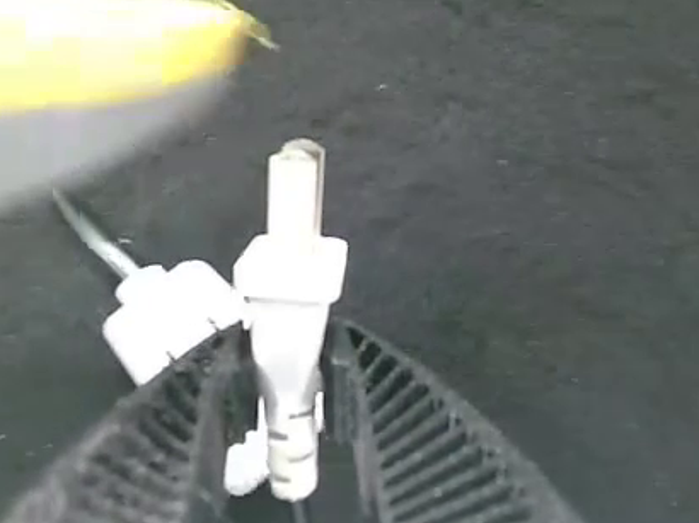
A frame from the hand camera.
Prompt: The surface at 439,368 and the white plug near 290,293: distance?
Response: 9.0 cm

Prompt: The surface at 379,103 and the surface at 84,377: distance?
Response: 10.7 cm

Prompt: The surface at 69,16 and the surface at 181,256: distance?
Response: 12.1 cm

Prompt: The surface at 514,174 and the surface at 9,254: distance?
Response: 13.6 cm

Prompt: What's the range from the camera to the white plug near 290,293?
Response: 11.5 cm

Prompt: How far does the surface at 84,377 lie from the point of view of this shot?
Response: 19.1 cm

